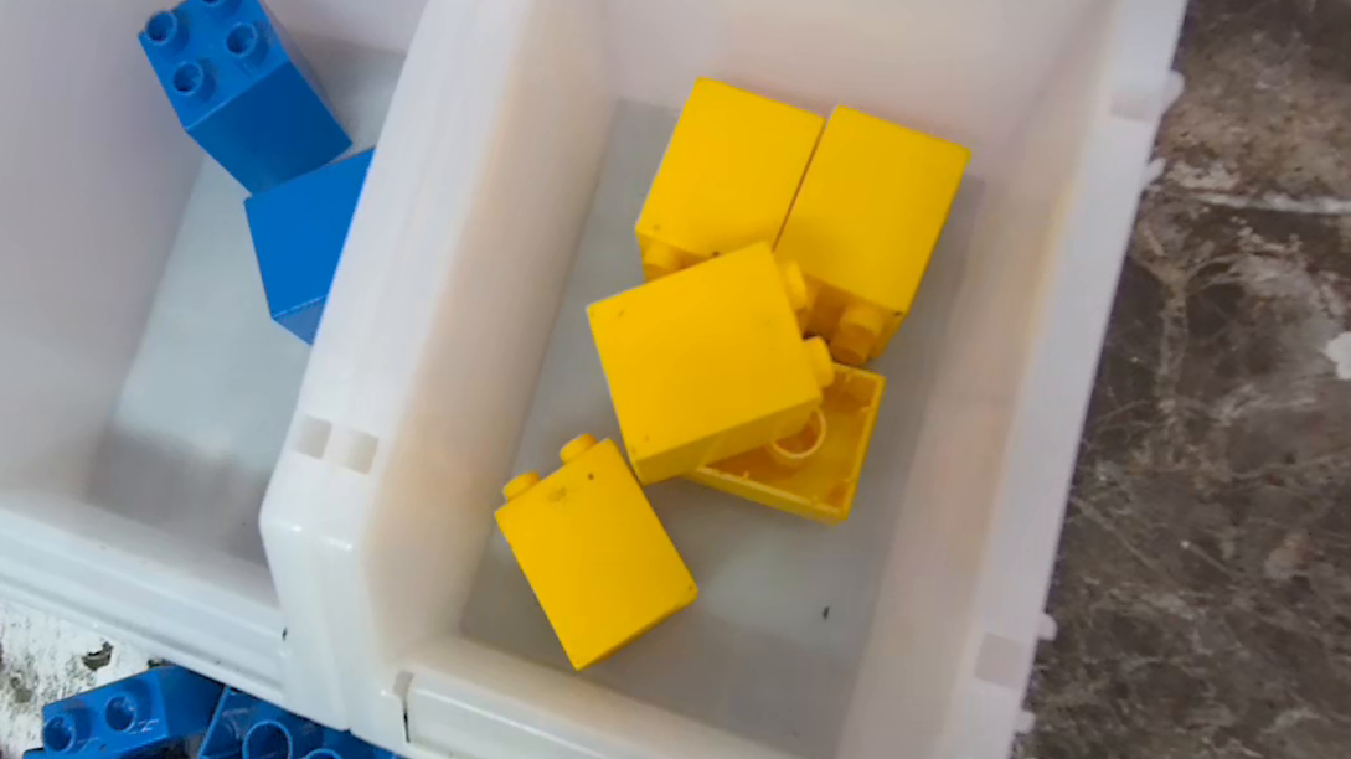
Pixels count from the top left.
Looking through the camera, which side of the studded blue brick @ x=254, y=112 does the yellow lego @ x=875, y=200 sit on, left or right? right
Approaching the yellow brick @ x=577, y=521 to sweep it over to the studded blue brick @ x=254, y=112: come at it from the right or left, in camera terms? right
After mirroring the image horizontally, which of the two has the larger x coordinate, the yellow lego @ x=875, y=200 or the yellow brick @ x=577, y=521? the yellow brick
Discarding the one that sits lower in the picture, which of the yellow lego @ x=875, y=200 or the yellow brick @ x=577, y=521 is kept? the yellow lego
